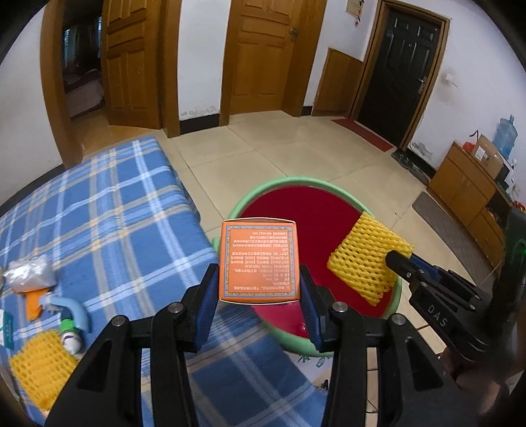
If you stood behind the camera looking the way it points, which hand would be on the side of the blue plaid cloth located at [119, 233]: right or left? left
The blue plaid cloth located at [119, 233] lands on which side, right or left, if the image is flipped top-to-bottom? left
